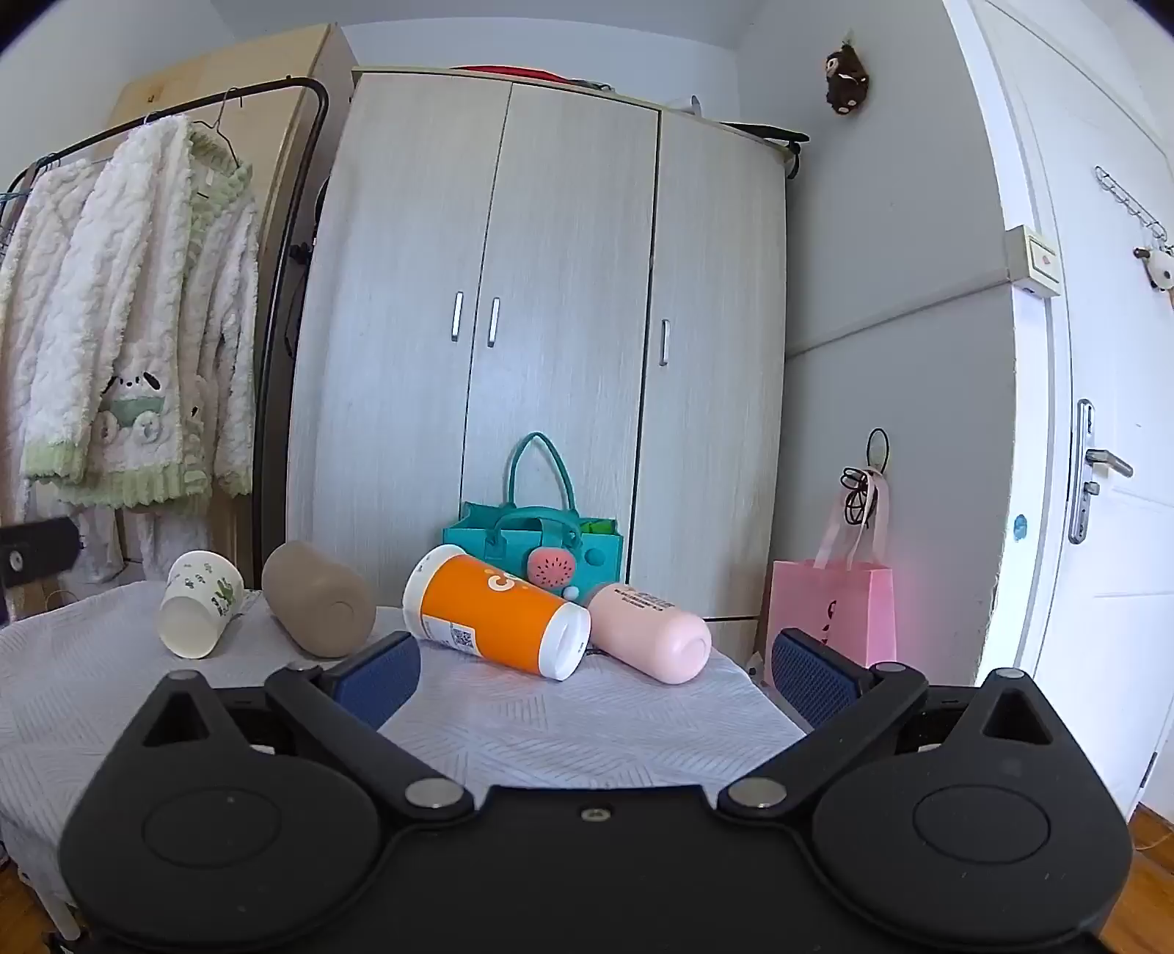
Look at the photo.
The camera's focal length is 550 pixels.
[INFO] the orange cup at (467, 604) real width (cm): 6.8
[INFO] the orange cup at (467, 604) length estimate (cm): 15.0
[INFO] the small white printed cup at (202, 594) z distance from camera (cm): 32.6
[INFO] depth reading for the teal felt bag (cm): 86.0
